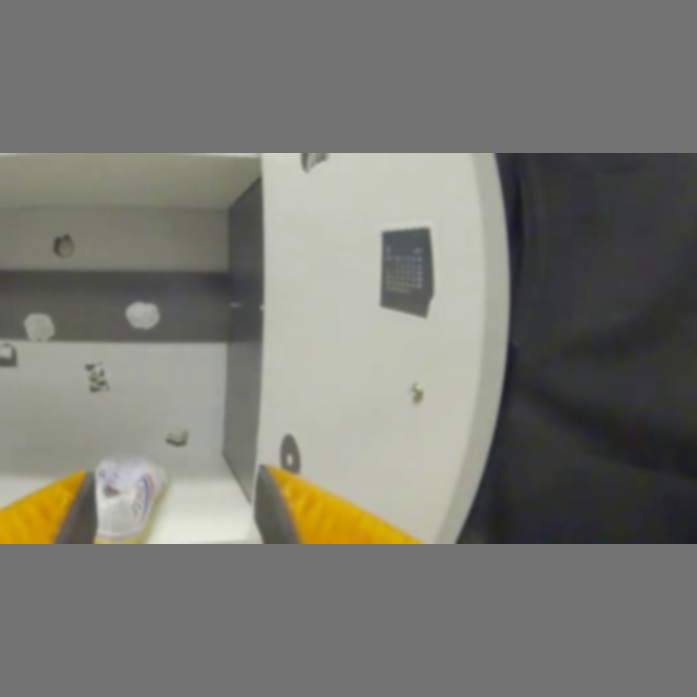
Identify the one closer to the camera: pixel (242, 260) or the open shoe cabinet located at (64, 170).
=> open shoe cabinet located at (64, 170)
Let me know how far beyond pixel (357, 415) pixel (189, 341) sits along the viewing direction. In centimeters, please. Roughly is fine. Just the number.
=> 40
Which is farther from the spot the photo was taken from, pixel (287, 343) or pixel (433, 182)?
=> pixel (287, 343)
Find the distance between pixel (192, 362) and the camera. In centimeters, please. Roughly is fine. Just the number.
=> 62
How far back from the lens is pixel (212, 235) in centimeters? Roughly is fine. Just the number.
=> 61
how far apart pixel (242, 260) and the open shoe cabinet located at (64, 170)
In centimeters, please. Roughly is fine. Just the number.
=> 27
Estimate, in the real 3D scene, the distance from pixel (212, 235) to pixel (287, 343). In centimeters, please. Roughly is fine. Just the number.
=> 39
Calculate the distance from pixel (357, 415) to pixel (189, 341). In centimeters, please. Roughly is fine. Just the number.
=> 47
